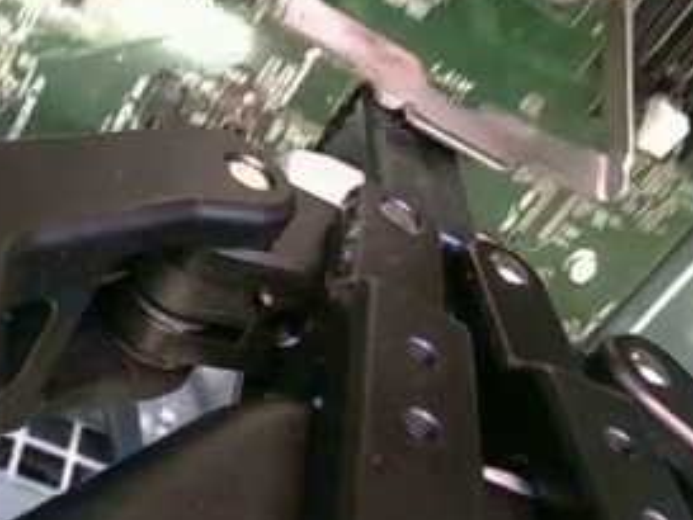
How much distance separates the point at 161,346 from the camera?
10.8cm

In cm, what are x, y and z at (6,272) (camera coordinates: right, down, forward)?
(-2.7, 0.1, 8.0)

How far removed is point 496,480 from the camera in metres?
0.094

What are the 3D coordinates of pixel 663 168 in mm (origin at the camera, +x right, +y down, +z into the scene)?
(70, -20, 223)

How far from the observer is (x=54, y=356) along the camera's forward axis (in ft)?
0.325

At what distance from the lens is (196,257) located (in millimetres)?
105

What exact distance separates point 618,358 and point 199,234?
5.3cm

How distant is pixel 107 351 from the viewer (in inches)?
4.20

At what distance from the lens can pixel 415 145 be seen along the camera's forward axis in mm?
151

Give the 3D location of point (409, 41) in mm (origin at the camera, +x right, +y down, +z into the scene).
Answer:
(13, -44, 202)

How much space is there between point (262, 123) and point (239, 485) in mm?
141

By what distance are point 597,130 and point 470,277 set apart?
104mm

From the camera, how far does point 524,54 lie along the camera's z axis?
8.06 inches

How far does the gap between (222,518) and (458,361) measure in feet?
0.101

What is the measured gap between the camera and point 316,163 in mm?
135

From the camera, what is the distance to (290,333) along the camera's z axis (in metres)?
0.117
